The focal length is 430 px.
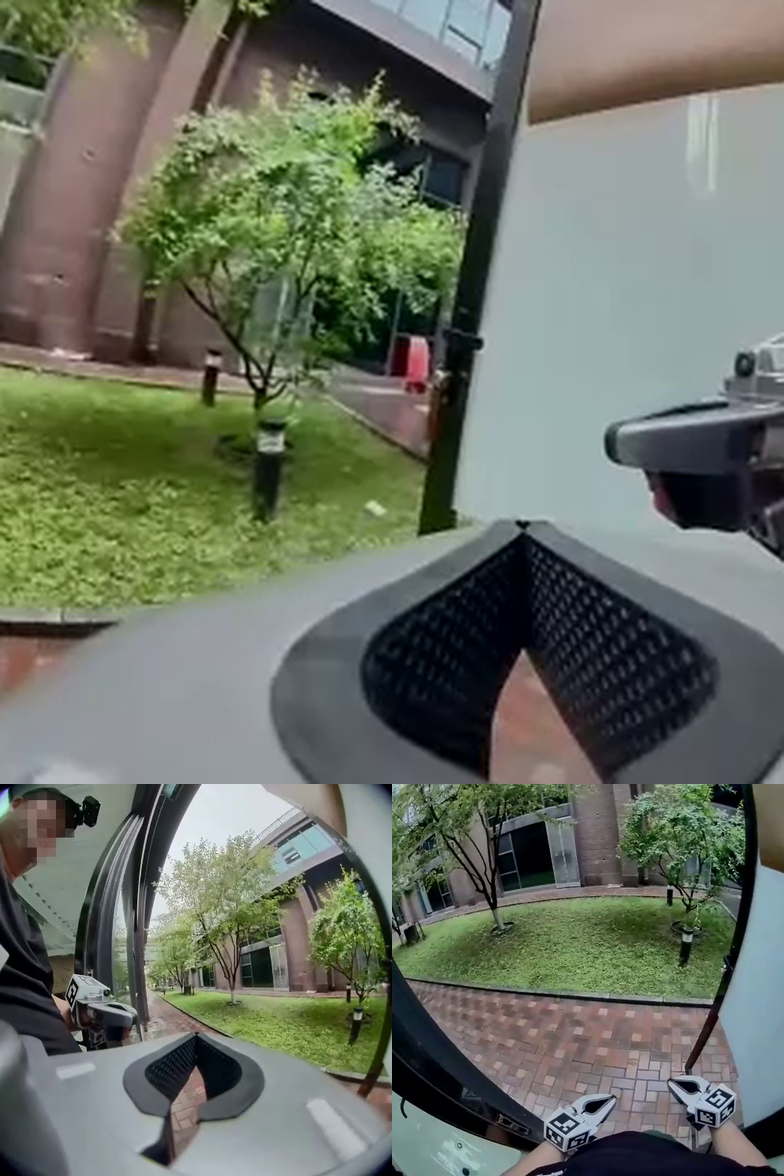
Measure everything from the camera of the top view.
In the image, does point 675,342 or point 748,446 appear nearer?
point 748,446

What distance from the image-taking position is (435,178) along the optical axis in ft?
22.244

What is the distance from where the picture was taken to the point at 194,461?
3.018 m

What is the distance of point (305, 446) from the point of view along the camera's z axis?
372.7cm

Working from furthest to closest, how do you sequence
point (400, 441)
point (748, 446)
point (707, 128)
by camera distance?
point (400, 441), point (707, 128), point (748, 446)

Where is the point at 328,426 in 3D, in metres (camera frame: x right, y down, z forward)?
(-0.624, 0.341, 4.431)

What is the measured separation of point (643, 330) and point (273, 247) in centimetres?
246.3

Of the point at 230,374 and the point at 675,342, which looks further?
the point at 230,374

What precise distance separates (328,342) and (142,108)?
16.173 ft

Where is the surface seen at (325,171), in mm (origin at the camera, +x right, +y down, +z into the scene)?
(-462, -1337, 2556)

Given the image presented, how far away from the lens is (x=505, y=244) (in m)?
0.797

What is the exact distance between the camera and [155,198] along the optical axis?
2.764 metres

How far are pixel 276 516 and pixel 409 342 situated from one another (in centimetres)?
521.4

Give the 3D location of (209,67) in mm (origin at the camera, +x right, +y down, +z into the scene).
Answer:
(-2894, -4446, 5326)

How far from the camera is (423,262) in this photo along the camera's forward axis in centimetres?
313.0

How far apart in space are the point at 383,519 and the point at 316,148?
2.426 meters

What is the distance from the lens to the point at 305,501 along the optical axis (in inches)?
107.19

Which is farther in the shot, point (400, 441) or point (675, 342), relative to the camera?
point (400, 441)

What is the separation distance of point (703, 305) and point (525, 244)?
0.357 meters

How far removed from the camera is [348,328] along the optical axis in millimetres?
3052

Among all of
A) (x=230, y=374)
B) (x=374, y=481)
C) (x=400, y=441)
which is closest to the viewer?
(x=374, y=481)

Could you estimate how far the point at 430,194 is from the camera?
22.359 ft

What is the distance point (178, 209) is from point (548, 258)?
278.3 centimetres
